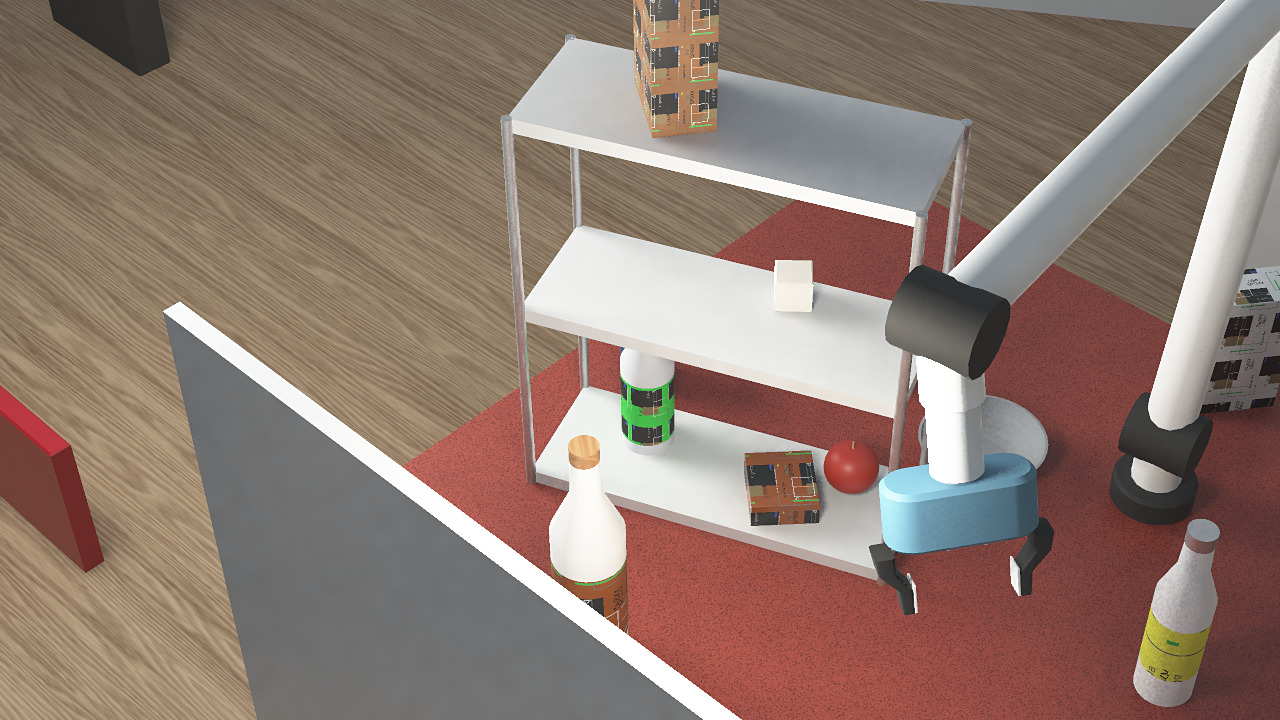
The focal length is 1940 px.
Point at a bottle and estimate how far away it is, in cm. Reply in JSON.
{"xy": [1179, 621], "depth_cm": 189.5}
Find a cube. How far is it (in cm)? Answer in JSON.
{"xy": [793, 285], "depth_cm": 202.2}
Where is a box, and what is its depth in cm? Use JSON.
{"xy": [781, 488], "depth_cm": 215.1}
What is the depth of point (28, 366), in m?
3.782
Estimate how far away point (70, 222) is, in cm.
412.2
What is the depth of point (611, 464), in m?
2.226
